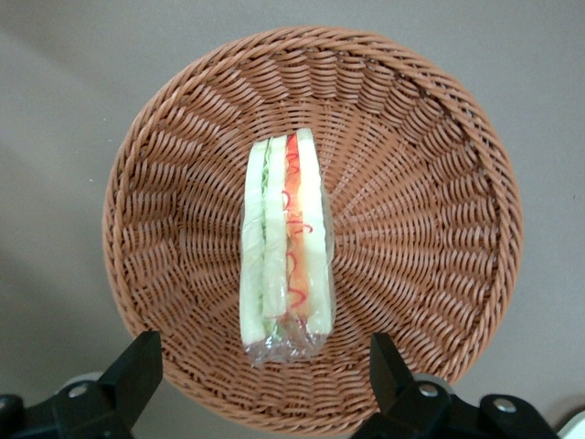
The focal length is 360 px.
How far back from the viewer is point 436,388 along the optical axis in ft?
0.339

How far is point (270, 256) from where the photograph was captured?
199 millimetres

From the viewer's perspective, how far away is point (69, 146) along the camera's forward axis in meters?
0.301

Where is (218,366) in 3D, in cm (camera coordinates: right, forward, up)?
(-6.2, 28.8, -11.6)

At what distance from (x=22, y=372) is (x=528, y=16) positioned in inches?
21.09

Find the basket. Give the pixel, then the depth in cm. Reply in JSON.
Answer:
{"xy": [430, 230], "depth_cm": 28.3}

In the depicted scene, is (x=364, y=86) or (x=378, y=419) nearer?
(x=378, y=419)

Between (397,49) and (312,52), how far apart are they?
0.054 meters

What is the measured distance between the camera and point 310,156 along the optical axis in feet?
0.766

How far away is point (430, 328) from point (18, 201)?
36.5cm

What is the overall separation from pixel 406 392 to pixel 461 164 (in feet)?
0.630

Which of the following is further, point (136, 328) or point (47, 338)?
point (47, 338)

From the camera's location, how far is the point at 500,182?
0.750 ft

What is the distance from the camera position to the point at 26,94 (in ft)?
0.968

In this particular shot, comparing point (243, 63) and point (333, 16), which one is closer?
point (243, 63)

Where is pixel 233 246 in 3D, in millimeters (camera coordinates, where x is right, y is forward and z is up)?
(-51, 294, -18)

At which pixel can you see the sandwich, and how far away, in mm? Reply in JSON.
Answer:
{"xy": [285, 246], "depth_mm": 202}

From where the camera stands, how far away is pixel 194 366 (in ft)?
0.914

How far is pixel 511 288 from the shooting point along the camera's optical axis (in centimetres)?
24.2
